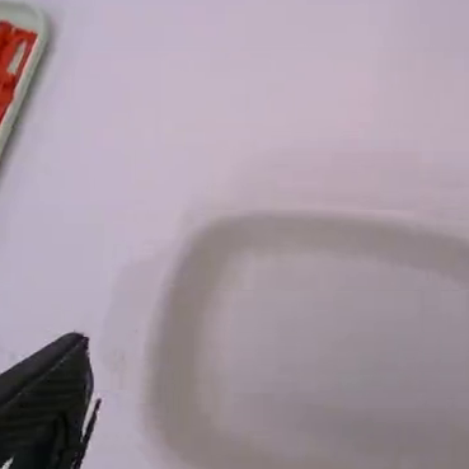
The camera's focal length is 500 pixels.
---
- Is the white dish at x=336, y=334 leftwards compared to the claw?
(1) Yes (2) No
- (2) No
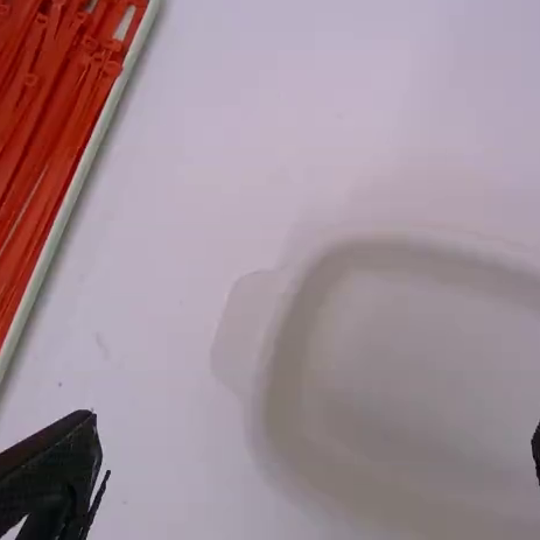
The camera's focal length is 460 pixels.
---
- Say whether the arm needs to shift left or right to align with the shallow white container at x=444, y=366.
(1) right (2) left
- (1) right
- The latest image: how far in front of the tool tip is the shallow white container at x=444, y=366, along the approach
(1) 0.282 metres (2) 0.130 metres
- (2) 0.130 metres
